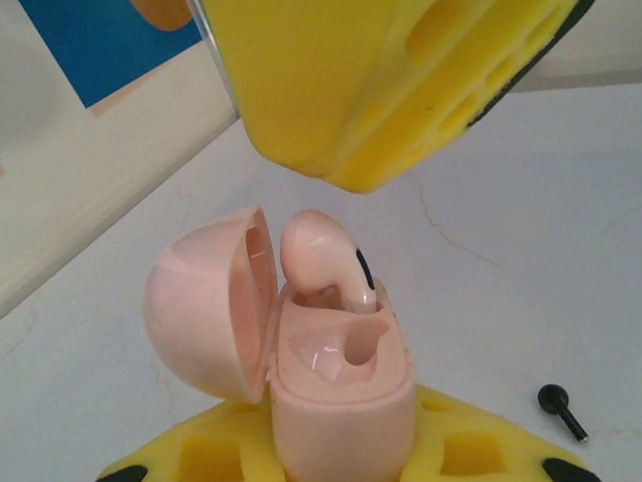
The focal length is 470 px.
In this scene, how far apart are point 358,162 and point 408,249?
318mm

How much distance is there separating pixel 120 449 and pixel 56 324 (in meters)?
0.200

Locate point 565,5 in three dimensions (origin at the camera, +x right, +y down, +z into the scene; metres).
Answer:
(0.047, -0.046, 0.088)

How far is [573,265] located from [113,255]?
0.473 m

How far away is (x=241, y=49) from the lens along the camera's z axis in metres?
0.064

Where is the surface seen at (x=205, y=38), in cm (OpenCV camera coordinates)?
(-19.0, -33.4, 77.1)

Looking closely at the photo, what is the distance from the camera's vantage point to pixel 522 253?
0.354 metres

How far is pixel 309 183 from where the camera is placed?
21.39 inches

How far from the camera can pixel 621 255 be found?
0.323 metres

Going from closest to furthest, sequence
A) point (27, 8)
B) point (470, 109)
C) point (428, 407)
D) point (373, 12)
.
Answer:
point (373, 12) → point (428, 407) → point (470, 109) → point (27, 8)

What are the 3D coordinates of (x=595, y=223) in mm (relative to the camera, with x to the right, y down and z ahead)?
(215, -14, 356)

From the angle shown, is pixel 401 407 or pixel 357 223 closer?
pixel 401 407

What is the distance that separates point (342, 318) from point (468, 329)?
0.866 ft

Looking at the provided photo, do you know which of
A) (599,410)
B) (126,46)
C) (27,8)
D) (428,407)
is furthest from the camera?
(126,46)

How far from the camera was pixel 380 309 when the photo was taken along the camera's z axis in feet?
0.257

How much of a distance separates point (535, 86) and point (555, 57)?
0.134 ft

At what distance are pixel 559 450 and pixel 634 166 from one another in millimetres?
421

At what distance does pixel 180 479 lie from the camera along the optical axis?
0.064 meters

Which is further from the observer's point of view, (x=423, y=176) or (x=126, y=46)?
(x=126, y=46)

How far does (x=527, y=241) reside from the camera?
14.31 inches

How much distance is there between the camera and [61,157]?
0.583 m

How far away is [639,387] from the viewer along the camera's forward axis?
24.8 centimetres

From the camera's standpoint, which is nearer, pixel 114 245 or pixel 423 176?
pixel 423 176
